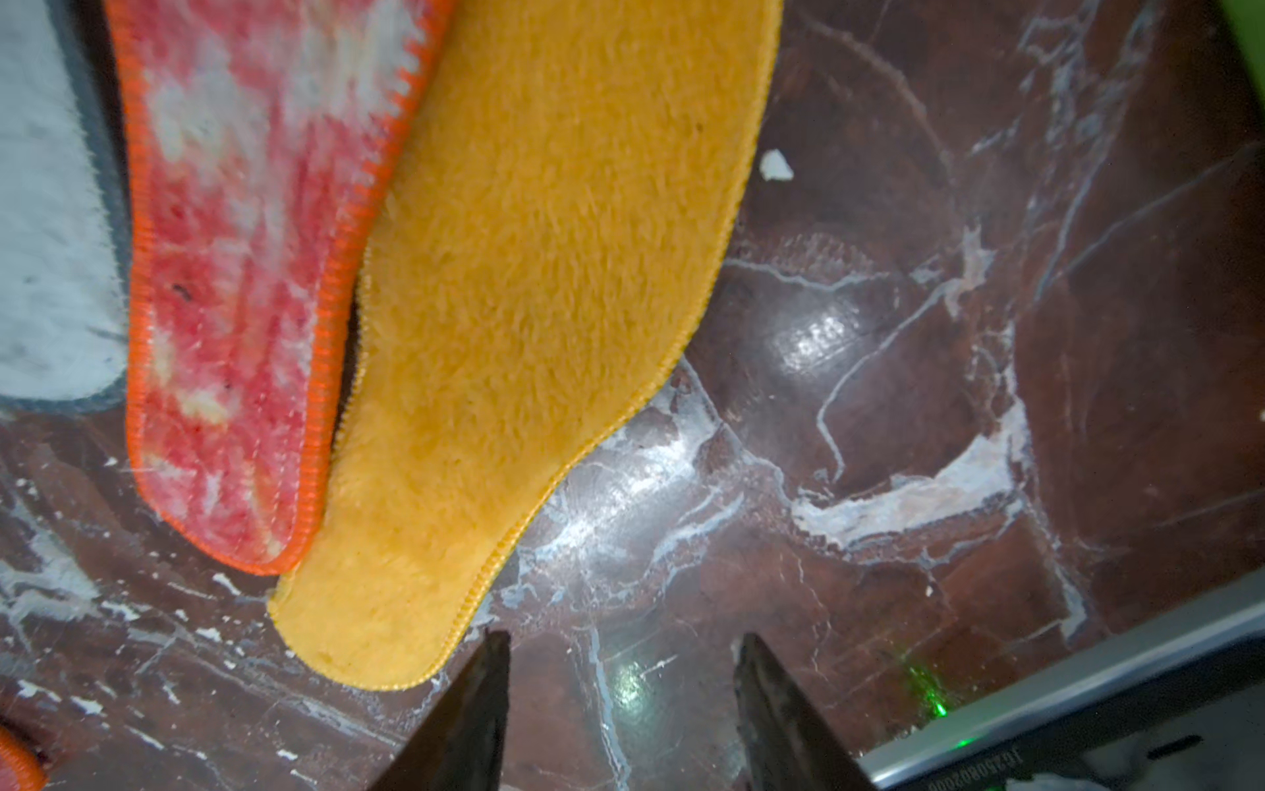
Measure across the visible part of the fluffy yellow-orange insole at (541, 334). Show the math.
Physical size ≈ 7.5 cm
Endpoints: (361, 280), (667, 373)
Size in pixels = √((667 − 361)² + (373 − 280)²) = 320 px
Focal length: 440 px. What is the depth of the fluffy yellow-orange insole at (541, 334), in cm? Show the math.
Depth = focal length × physical size ÷ size in pixels = 440 × 7.5 ÷ 320 = 10.3 cm
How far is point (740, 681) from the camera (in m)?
0.095
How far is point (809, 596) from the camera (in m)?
0.143
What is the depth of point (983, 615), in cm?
14.2
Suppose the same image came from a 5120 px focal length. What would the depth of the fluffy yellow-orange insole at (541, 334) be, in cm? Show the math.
Depth = focal length × physical size ÷ size in pixels = 5120 × 7.5 ÷ 320 = 120.0 cm
